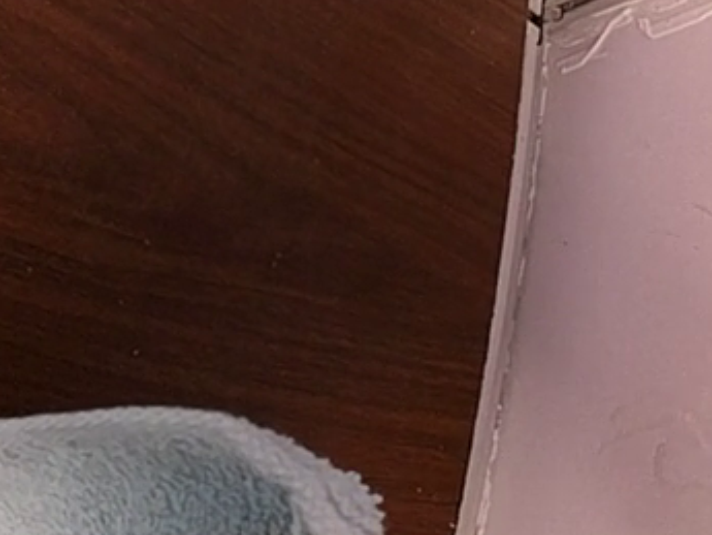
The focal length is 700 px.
Which of these two is further from the camera: pixel 302,58, pixel 704,230?

pixel 704,230

Along the viewing direction, how far away is pixel 630,180?

It's about 35.4 centimetres away.

Quick check: how far is pixel 704,230 from pixel 673,288?

They're about 3.2 centimetres apart.

Find the depth of pixel 488,236.

31.3 centimetres, roughly.

How far apart, point to point, are pixel 345,17 and pixel 630,180?

They're about 18.1 centimetres apart.

